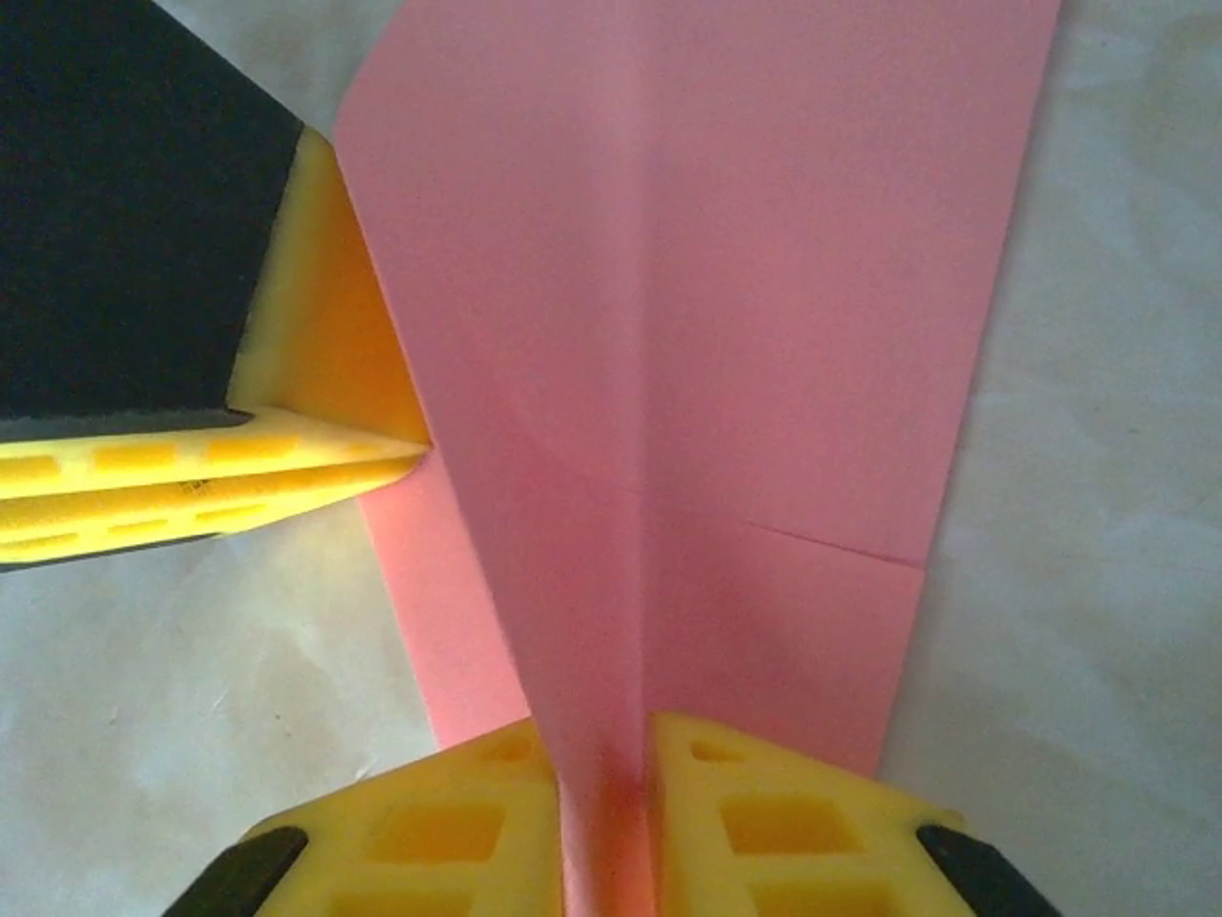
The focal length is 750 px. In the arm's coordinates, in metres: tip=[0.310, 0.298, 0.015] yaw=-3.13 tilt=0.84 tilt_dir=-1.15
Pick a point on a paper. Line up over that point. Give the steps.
Paper: pixel (684, 239)
Where the gripper would land: (616, 750)
Offset right in the picture ≈ 0.010 m
Offset up in the picture ≈ 0.071 m
Picture right, in the arm's axes = (cos(yaw), sin(yaw)) = (cos(-3.13), sin(-3.13)) = (-1.000, -0.012)
Picture up, in the arm's axes = (-sin(yaw), cos(yaw)) = (0.012, -1.000)
Move = offset right × picture right + offset up × picture up = 0.010 × (-1.000, -0.012) + 0.071 × (0.012, -1.000) = (-0.009, -0.071) m
Target = tip + move = (0.310, 0.298) + (-0.009, -0.071) = (0.301, 0.227) m
Distance to move = √((-0.009)² + (-0.071)²) = 0.072 m
Lined up before moving (within 0.02 m)? 0.072 ≥ 0.02, so no
